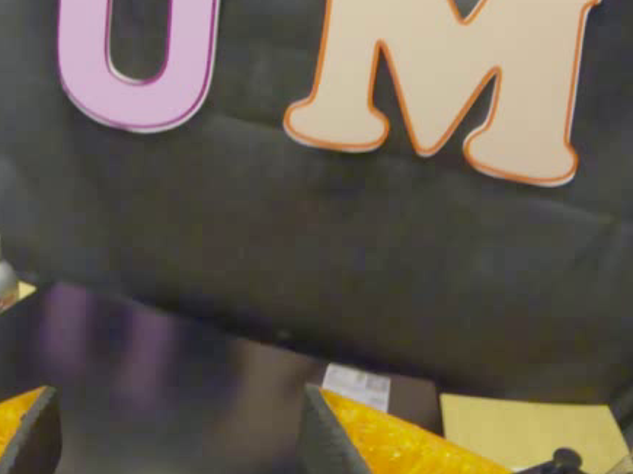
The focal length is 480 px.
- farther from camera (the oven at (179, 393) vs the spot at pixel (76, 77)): the spot at pixel (76, 77)
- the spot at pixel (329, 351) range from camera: 650 mm
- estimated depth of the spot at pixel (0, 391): 216 mm
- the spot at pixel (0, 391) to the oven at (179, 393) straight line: 108 mm
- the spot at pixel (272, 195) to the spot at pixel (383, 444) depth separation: 468 mm
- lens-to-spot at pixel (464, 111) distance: 505 mm
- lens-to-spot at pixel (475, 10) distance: 455 mm
